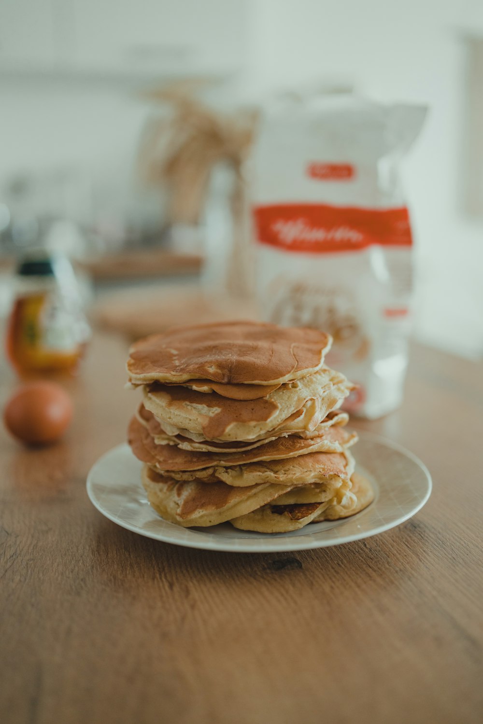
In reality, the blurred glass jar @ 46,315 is 7.3 cm wide.
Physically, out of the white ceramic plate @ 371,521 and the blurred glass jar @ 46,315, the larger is the white ceramic plate.
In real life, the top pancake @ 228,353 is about 12.3 cm long.
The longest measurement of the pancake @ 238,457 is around 13.2 cm.
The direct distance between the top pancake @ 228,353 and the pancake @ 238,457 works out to 6.6 cm.
